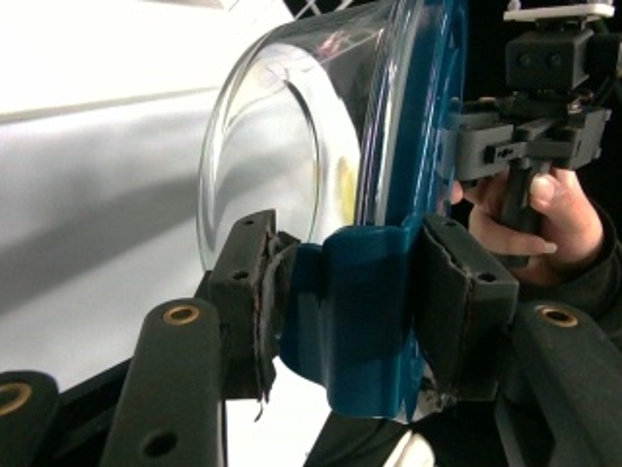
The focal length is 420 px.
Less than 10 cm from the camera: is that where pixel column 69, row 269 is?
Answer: nope
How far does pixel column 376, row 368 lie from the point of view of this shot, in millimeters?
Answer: 99
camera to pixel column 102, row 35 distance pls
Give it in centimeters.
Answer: 26.8
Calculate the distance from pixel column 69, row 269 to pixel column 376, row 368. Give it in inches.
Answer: 6.7
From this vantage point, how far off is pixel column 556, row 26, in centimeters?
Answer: 24.7
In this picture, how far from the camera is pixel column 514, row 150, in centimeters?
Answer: 20.9
